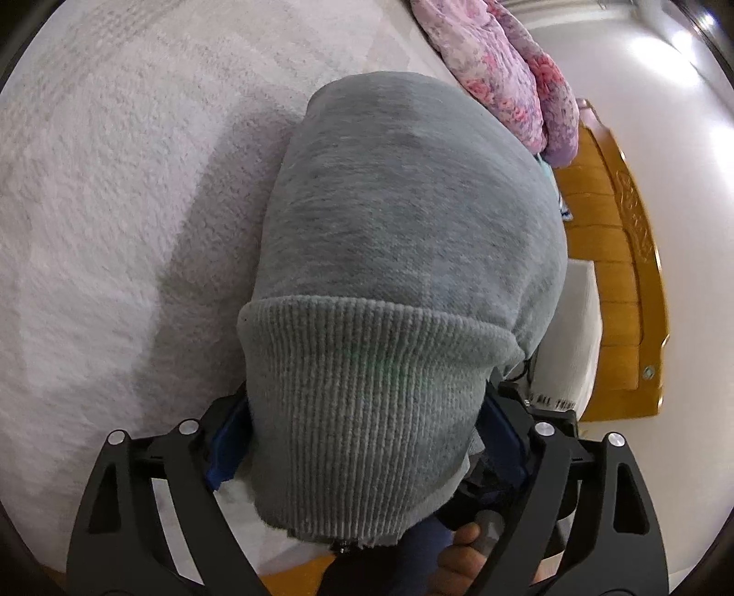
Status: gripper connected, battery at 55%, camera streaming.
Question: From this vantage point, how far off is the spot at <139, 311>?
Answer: 8.4 cm

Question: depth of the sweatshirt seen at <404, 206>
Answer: 7.7 cm

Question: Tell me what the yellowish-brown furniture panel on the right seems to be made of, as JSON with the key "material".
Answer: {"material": "wood"}

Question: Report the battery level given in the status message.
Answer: 55%

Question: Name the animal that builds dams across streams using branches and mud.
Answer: The beaver

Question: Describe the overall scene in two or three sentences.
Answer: A gripper with black fingers is at a folded or bunched grey knit garment with a ribbed band, lying on a pale bed-like surface. Pink floral fabric and a piece of yellowish-brown wooden furniture are in the background. Part of a hand is visible near the bottom.

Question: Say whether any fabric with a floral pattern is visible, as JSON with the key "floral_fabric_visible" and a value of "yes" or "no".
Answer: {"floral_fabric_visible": "yes"}

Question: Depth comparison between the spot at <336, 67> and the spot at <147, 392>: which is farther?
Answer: The spot at <336, 67>

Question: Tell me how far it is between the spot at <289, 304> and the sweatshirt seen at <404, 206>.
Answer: 4.2 cm

